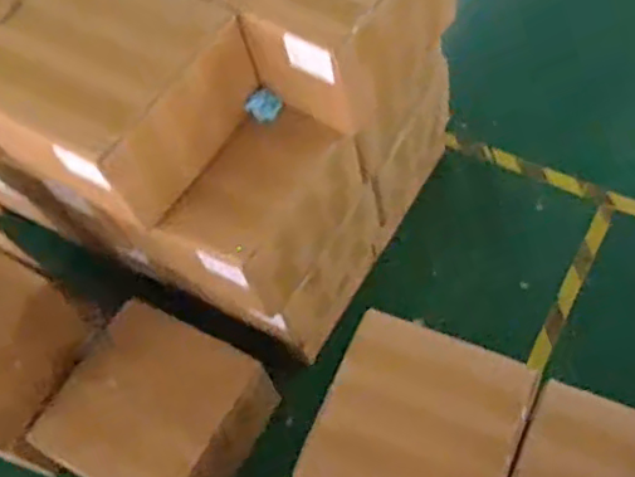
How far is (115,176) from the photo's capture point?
3.594 ft

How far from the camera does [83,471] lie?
53.29 inches

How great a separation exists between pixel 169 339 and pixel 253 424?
223 millimetres

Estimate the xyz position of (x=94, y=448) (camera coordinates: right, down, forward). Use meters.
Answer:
(-0.393, 0.378, 1.368)

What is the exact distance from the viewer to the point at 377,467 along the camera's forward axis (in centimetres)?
117.6

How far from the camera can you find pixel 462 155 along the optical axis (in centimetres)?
176.1

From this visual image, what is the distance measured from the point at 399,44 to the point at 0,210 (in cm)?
111.1

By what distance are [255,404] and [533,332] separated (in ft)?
2.01

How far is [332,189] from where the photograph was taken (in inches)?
50.21

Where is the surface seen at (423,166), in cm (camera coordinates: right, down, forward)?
(24.3, -15.9, 170.2)

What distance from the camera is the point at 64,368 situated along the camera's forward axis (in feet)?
4.59

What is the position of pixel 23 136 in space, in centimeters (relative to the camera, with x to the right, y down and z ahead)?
(-42.6, -14.6, 116.8)

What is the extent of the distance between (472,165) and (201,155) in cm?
73.3

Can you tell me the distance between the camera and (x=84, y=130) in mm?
1080

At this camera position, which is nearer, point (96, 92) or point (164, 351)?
point (96, 92)

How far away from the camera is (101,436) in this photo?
4.517 feet

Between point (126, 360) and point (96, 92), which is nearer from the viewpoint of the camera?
point (96, 92)

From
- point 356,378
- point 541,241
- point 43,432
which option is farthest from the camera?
point 541,241

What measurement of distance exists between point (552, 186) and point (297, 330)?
0.73 metres

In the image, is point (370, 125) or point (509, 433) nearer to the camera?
point (509, 433)

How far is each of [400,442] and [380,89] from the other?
0.58 m

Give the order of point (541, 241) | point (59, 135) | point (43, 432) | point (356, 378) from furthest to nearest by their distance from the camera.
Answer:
point (541, 241), point (43, 432), point (356, 378), point (59, 135)

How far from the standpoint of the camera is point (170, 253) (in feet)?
4.36
